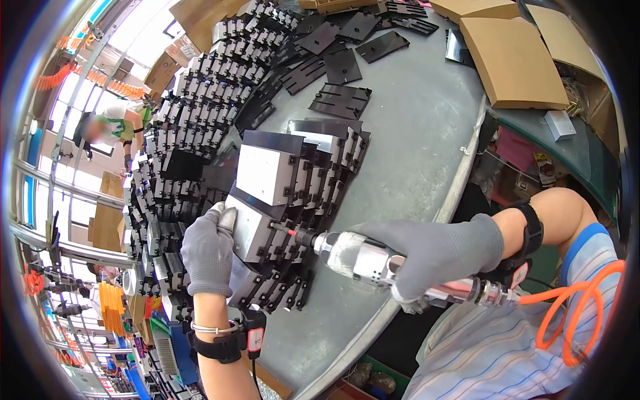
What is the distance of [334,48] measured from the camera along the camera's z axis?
1.531 ft

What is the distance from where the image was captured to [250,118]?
1.737ft

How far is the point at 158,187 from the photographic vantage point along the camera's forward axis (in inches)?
18.57

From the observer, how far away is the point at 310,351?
0.321 metres

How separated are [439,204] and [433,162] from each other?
72 millimetres

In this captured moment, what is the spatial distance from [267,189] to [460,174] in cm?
31.0

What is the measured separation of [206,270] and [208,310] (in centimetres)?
4.4

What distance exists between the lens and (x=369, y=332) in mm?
295

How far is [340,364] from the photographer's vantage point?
29.7cm

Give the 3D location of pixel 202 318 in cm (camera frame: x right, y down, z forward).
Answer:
(-12.4, 12.6, 16.3)

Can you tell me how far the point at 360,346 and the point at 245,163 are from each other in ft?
1.175

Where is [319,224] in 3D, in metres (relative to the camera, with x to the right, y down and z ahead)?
(-0.001, 0.041, 0.326)

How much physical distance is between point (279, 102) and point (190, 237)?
0.446 meters

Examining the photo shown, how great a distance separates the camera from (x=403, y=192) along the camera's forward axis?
322 mm

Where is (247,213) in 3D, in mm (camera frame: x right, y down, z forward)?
(-90, 18, 244)

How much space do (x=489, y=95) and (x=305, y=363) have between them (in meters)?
0.658

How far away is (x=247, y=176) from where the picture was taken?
0.257 meters

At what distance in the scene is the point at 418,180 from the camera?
0.315 metres
